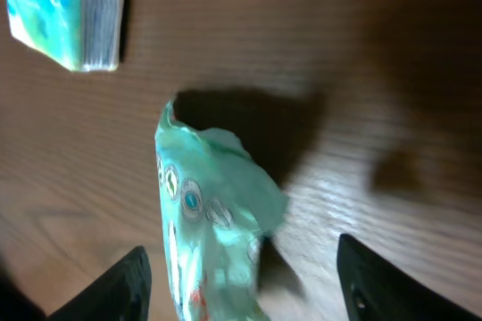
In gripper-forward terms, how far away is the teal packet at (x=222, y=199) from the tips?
1.5 centimetres
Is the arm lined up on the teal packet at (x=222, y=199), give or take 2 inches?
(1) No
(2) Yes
(2)
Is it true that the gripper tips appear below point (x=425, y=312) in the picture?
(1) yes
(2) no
(2)
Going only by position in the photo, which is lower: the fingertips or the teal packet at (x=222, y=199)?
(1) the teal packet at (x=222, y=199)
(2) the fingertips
(2)
